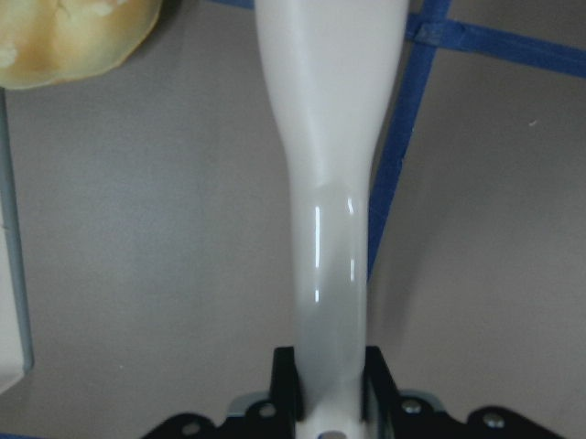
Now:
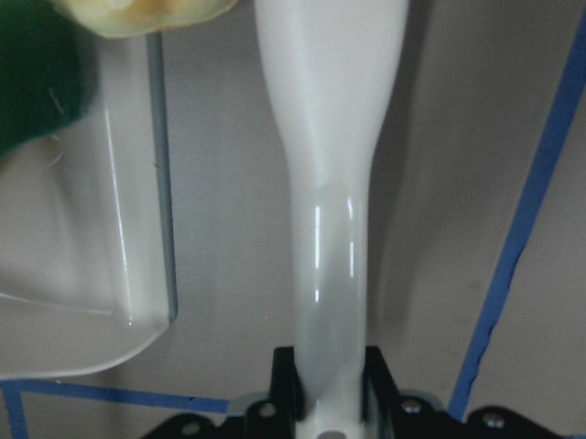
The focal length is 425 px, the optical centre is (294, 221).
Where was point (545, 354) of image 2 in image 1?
hidden
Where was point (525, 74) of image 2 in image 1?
hidden
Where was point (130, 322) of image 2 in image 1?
out of view
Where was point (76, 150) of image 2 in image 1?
out of view
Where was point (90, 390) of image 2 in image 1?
out of view
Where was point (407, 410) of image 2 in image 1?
on the gripper
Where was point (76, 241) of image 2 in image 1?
out of view
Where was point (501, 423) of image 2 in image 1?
on the gripper
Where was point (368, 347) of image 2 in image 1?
on the gripper
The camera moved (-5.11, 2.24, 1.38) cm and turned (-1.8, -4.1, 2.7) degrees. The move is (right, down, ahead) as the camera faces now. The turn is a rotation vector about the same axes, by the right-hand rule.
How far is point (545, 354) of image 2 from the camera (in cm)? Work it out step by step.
Match in image 1: hidden, so can't triangulate
Depth ~ 21.3 cm
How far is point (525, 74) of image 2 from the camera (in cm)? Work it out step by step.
Match in image 1: hidden, so can't triangulate
Depth ~ 16.1 cm
